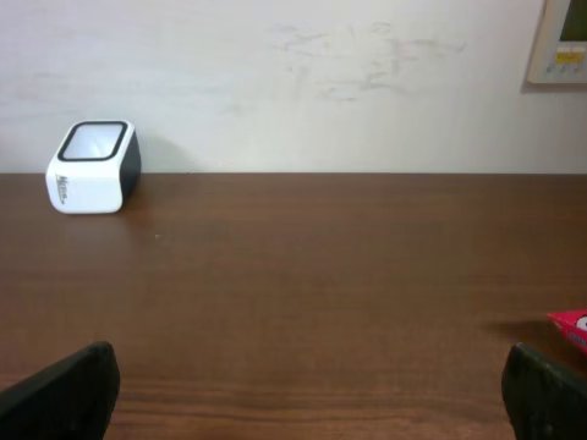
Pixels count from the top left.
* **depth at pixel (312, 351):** 31.8 centimetres
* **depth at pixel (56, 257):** 43.9 centimetres
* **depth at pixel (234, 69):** 56.6 centimetres
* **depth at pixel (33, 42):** 55.3 centimetres
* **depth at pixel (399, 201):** 54.9 centimetres
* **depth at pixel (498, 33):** 53.7 centimetres
